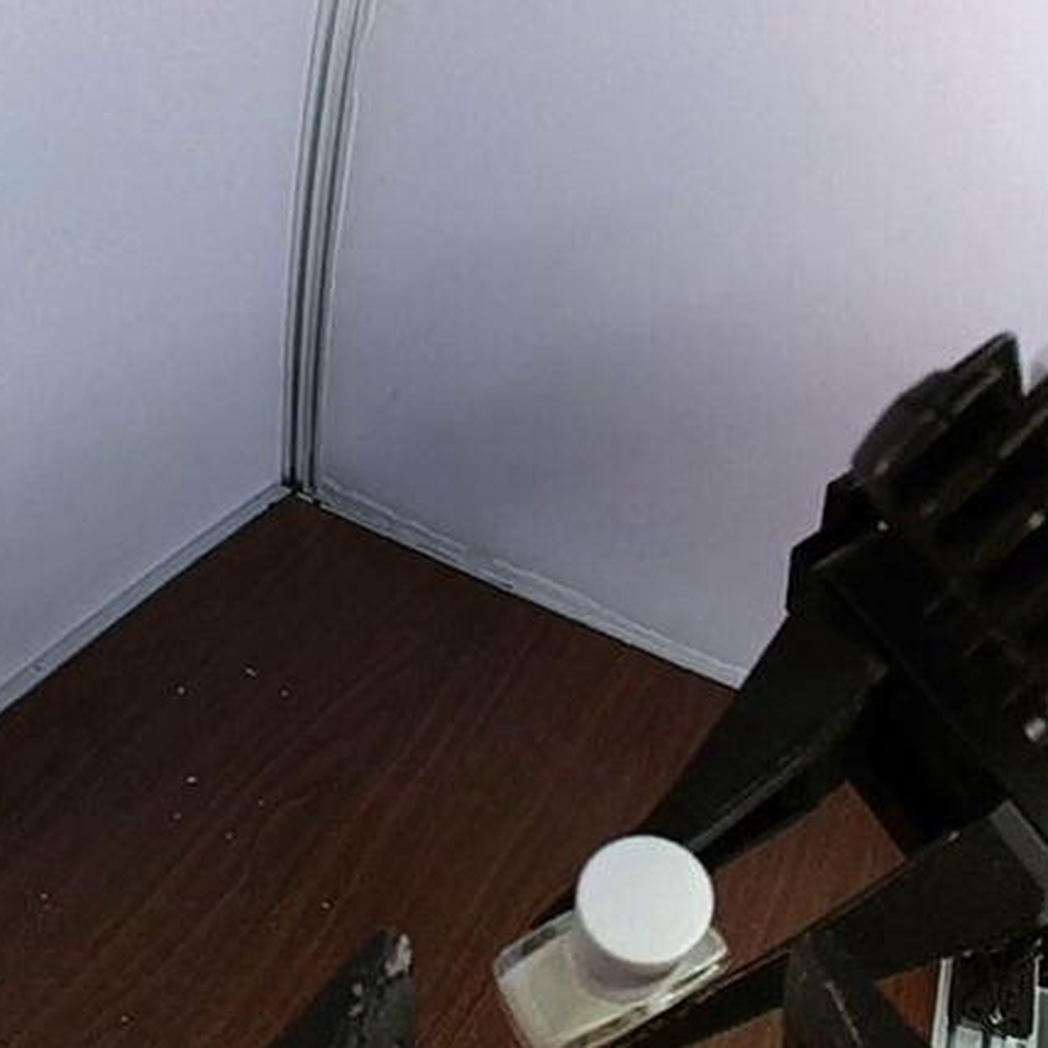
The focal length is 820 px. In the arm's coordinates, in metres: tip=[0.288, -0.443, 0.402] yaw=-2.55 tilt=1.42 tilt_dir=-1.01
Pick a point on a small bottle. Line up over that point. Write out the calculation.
Small bottle: at (633, 949)
Going straight down, the gripper lands at: (602, 974)
Error right in the picture ≈ 0.001 m
Error up in the picture ≈ -0.003 m
Picture right, in the arm's axes = (cos(yaw), sin(yaw)) = (cos(-2.55), sin(-2.55)) = (-0.830, -0.558)
Picture up, in the arm's axes = (-sin(yaw), cos(yaw)) = (0.558, -0.830)
Move = error right · picture right + error up · picture up = 0.001 · (-0.830, -0.558) + (-0.003) · (0.558, -0.830) = (-0.003, 0.002) m
New position = tip + move = (0.288, -0.443) + (-0.003, 0.002) = (0.285, -0.441) m
Distance to move = √((-0.003)² + 0.002²) = 0.004 m
Already lined up (within 0.02 m)? 0.004 < 0.02, so yes
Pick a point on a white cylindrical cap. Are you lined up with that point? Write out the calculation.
White cylindrical cap: at (646, 895)
Going straight down, the gripper lands at: (602, 974)
Error right in the picture ≈ 0.001 m
Error up in the picture ≈ 0.004 m
Picture right, in the arm's axes = (cos(yaw), sin(yaw)) = (cos(-2.55), sin(-2.55)) = (-0.830, -0.558)
Picture up, in the arm's axes = (-sin(yaw), cos(yaw)) = (0.558, -0.830)
Move = error right · picture right + error up · picture up = 0.001 · (-0.830, -0.558) + 0.004 · (0.558, -0.830) = (0.001, -0.004) m
New position = tip + move = (0.288, -0.443) + (0.001, -0.004) = (0.289, -0.447) m
Distance to move = √(0.001² + (-0.004)²) = 0.004 m
Lined up (within 0.02 m)? 0.004 < 0.02, so yes
